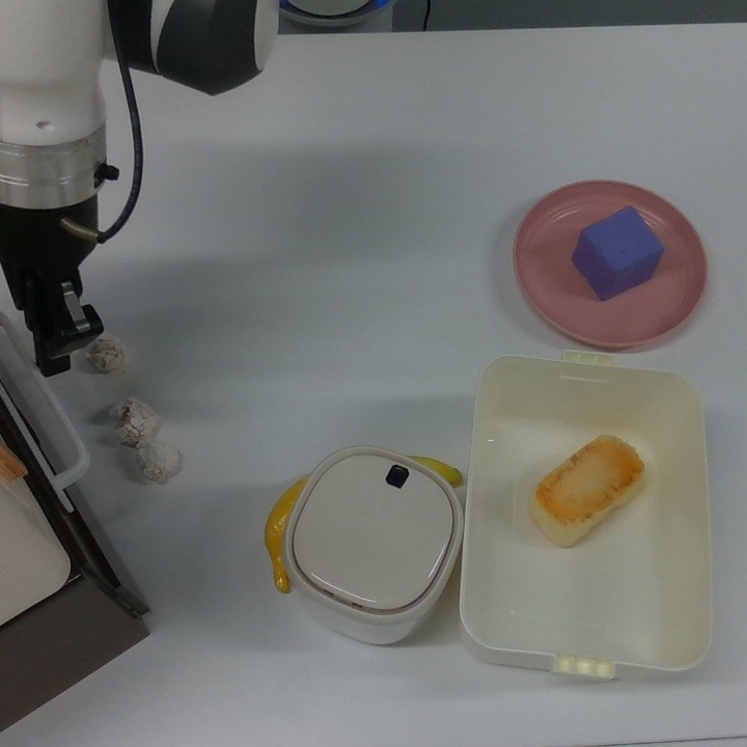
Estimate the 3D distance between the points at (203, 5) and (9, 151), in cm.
14.6
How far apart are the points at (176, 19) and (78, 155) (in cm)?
10.3
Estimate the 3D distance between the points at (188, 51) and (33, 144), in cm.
11.2
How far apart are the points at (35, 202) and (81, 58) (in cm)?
9.9
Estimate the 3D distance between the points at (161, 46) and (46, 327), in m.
0.23
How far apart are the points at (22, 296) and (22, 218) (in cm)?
10.4
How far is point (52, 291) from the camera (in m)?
0.64
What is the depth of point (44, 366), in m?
0.72
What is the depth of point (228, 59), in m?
0.59
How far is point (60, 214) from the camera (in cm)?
61.4
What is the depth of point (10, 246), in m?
0.61
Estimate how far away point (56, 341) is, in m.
0.66
